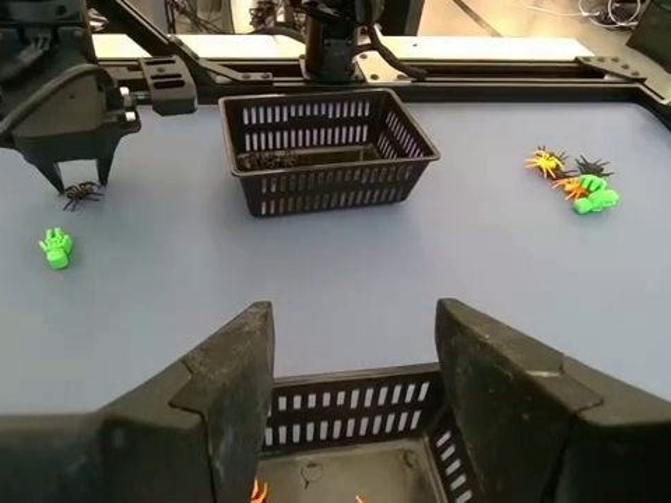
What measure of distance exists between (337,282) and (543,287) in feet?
0.486

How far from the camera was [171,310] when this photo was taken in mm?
288

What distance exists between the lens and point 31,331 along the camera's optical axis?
0.875 ft

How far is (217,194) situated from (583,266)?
291 mm

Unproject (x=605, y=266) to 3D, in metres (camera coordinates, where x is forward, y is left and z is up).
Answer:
(0.356, -0.204, -0.011)

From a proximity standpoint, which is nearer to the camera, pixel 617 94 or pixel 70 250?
pixel 70 250

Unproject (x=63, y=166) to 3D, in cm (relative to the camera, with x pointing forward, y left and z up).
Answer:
(37.8, 23.5, 7.3)

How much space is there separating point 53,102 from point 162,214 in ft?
0.391

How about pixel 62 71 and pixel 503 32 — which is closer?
pixel 62 71

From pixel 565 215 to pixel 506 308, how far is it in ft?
0.421

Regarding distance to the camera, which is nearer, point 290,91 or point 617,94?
point 290,91

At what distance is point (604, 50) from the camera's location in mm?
3035

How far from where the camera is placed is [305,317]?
0.295m

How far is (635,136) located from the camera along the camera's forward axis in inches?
19.68

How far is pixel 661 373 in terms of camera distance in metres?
0.293

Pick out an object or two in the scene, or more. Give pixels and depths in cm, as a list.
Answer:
- spider [80,194]: 35.3 cm

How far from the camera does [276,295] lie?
0.305 meters

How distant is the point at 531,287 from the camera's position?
0.333 meters
